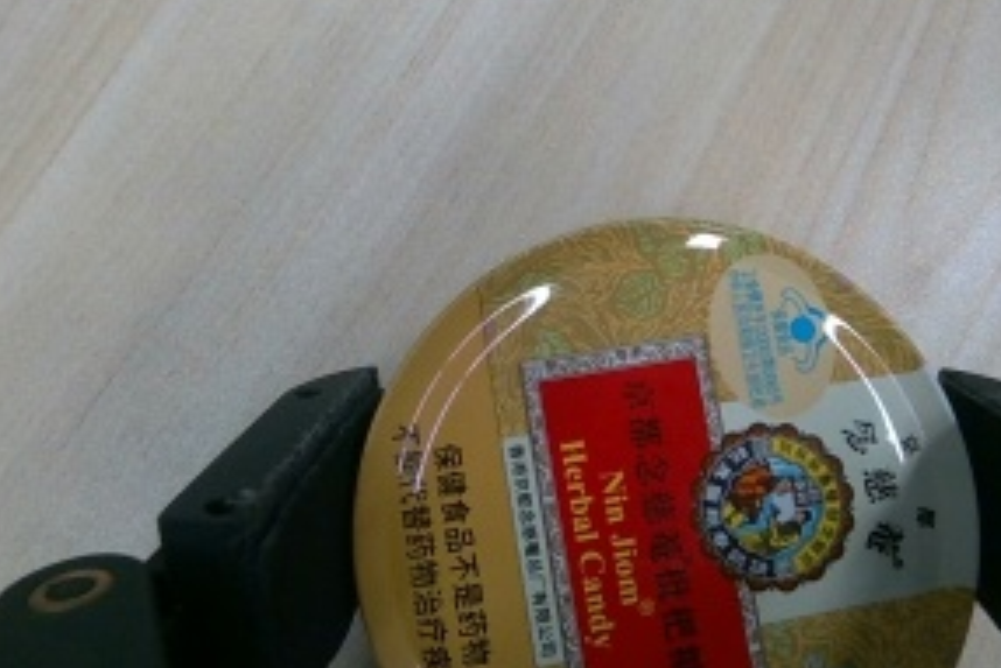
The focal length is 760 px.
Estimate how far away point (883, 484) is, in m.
0.076
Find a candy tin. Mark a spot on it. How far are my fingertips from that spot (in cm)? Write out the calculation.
Where the fingertips would meet: pixel (653, 418), depth ≈ 11.4 cm
Candy tin: pixel (666, 547), depth ≈ 8.5 cm
Ahead = object depth - fingertip depth = 8.5 - 11.4 = -2.9 cm
Right of the fingertips ≈ -0.1 cm
Down from the fingertips ≈ 1.3 cm
Distance = √(ahead² + right² + down²) = √((-2.9)² + (-0.1)² + 1.3²) = 3.2 cm
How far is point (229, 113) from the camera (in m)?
0.113
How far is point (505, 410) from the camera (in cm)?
8.6
